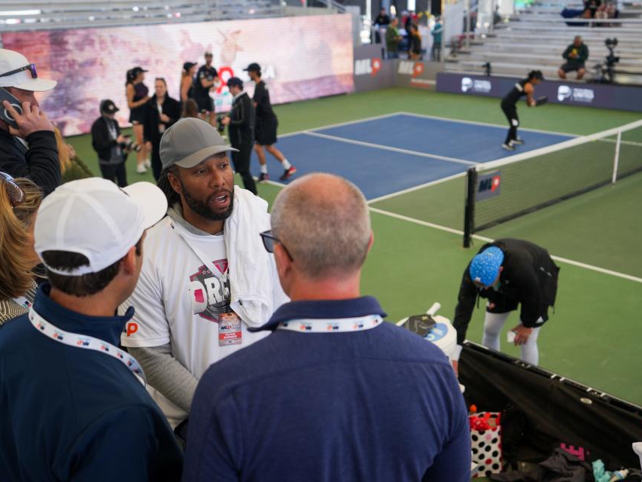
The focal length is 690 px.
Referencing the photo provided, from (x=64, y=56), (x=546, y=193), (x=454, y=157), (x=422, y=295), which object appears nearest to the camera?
(x=422, y=295)

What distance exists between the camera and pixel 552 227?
10530mm

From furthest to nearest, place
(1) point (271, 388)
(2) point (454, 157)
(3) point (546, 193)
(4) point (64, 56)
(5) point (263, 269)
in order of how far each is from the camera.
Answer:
(4) point (64, 56) → (2) point (454, 157) → (3) point (546, 193) → (5) point (263, 269) → (1) point (271, 388)

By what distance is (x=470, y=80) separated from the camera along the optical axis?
2301 centimetres

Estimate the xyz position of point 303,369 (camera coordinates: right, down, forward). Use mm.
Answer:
(-48, 351, 1886)

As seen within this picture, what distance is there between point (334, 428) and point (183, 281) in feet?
5.49

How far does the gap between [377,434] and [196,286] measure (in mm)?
1666

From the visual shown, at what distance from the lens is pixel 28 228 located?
2.85 metres

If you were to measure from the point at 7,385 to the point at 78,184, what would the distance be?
0.67m

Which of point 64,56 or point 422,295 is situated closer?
point 422,295

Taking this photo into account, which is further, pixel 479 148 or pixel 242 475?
pixel 479 148

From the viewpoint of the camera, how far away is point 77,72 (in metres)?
18.6

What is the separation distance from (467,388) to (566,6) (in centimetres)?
2508

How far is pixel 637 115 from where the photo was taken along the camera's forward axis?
19.2 metres

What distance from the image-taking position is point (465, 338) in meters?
6.75

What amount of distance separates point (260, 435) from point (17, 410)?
0.79 metres

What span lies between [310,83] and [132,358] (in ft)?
72.4

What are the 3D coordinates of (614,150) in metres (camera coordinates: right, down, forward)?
(5.61, -1.74, 13.31)

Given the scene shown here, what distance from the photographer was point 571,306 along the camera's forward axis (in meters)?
8.05

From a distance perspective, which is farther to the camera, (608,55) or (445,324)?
(608,55)

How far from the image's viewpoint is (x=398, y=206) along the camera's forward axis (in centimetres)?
1179

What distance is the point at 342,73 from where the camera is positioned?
24331mm

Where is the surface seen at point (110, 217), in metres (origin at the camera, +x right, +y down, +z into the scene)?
(-0.67, -0.08, 2.17)
